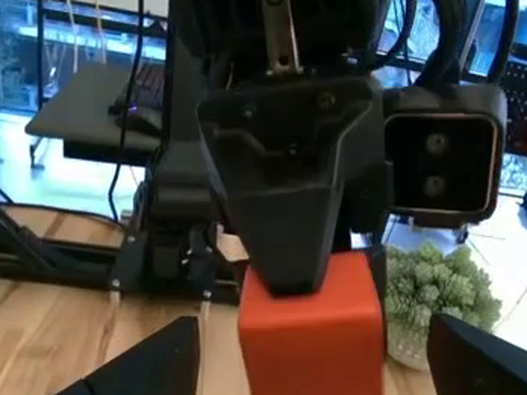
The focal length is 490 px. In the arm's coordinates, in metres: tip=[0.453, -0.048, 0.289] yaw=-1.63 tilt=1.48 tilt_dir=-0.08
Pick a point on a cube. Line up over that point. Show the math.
Cube: pixel (308, 341)
Where the gripper would land: (321, 334)
Error right in the picture ≈ -0.003 m
Error up in the picture ≈ -0.002 m
Picture right, in the arm's axes = (cos(yaw), sin(yaw)) = (cos(-1.63), sin(-1.63)) = (-0.059, -0.998)
Picture up, in the arm's axes = (-sin(yaw), cos(yaw)) = (0.998, -0.059)
Move = error right × picture right + error up × picture up = -0.003 × (-0.059, -0.998) + (-0.002) × (0.998, -0.059) = (-0.002, 0.003) m
Goal = tip + move = (0.453, -0.048) + (-0.002, 0.003) = (0.451, -0.045) m
Distance to move = √((-0.002)² + 0.003²) = 0.004 m
Lined up before moving (within 0.02 m)? 0.004 < 0.02, so yes
